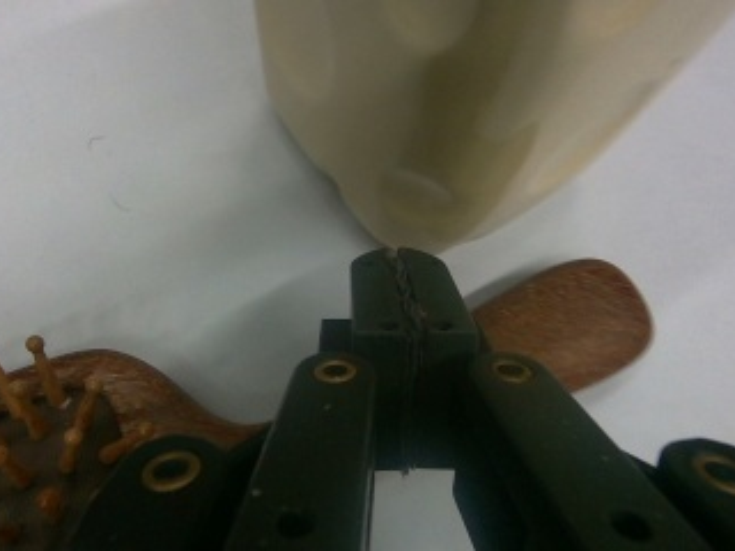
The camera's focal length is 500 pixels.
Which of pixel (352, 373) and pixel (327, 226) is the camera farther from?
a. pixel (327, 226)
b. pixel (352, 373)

a

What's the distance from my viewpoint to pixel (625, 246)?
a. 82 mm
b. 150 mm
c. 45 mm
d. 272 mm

b

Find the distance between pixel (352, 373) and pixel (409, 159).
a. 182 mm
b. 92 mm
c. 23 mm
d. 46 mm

d

